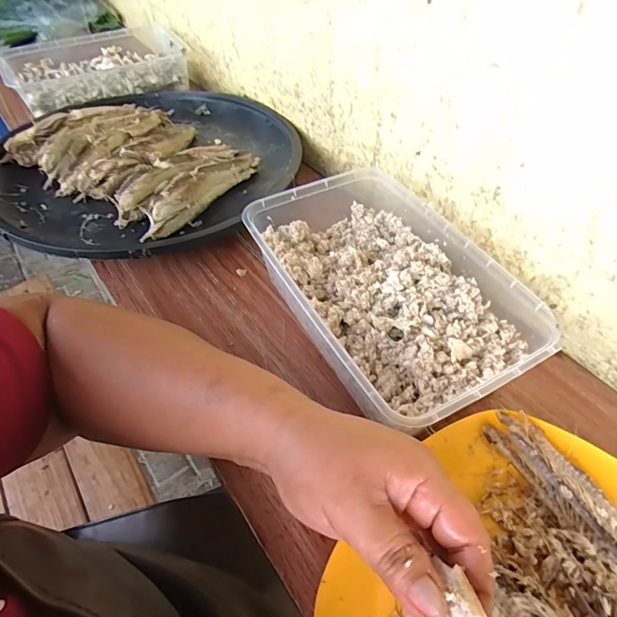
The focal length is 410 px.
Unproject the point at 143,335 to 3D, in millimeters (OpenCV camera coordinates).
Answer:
(-116, 20, 289)

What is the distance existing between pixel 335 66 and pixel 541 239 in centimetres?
29.0

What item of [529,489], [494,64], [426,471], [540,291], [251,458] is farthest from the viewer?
[540,291]

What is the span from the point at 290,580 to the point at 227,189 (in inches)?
16.11

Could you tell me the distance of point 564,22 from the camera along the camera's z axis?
269 millimetres

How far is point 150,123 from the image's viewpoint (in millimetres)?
562

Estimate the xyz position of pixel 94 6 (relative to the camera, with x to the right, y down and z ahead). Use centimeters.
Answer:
(-45.7, -63.9, 92.9)

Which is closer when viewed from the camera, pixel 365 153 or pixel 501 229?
pixel 501 229

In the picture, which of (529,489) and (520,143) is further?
(520,143)

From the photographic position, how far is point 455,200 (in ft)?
1.321

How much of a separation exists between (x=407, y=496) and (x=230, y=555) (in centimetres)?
33.0

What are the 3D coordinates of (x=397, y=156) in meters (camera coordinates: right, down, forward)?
(0.094, -0.159, 0.440)

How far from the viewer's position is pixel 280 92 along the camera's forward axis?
0.566 m

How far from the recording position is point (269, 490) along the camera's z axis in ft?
0.957

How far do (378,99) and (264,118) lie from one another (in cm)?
21.7

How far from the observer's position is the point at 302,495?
0.192 m

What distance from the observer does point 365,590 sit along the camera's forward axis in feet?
0.784

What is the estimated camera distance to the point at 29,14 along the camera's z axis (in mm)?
885

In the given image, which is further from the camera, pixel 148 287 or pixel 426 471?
pixel 148 287

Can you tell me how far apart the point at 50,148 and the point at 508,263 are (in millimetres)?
531

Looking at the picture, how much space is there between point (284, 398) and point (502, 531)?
0.183m

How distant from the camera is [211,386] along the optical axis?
0.244m

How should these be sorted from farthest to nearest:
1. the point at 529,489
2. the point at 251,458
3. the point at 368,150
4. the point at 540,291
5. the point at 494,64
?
1. the point at 368,150
2. the point at 540,291
3. the point at 494,64
4. the point at 529,489
5. the point at 251,458
